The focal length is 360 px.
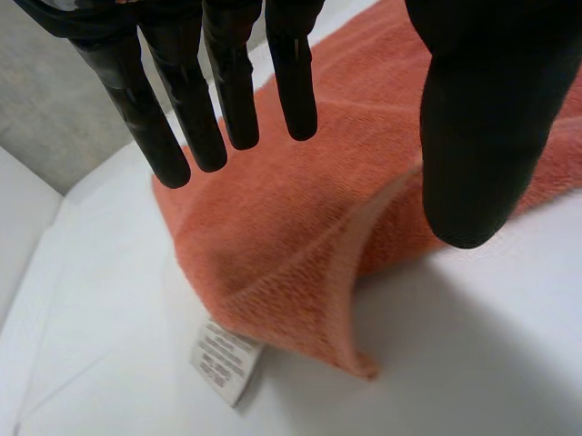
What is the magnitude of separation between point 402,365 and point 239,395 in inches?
2.92

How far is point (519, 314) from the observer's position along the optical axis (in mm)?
130

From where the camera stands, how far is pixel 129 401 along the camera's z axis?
0.200 metres

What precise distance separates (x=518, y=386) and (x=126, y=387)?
20.1cm

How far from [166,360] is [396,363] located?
5.33 inches

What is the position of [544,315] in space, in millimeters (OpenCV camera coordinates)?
(90, 34, 126)

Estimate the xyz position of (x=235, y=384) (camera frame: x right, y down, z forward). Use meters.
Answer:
(-0.026, 0.075, 0.164)

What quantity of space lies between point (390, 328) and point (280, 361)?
0.176 feet

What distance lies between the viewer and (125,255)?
0.336m

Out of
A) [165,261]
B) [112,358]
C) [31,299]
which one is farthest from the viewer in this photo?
[31,299]

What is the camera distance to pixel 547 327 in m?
0.123

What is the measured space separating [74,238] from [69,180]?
29.9 cm

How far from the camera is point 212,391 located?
0.176m

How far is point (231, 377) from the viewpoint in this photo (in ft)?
0.545

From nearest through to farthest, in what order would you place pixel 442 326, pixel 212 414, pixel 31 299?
pixel 442 326
pixel 212 414
pixel 31 299

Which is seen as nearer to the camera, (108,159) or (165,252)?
(165,252)

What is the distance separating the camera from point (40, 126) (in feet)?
2.068

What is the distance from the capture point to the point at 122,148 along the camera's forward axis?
692mm

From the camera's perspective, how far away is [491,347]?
12.8cm

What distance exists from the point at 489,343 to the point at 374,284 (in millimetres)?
54

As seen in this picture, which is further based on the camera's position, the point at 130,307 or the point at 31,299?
the point at 31,299

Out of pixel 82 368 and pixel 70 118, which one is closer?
pixel 82 368

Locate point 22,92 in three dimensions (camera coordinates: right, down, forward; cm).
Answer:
(-45.6, -21.8, 59.8)
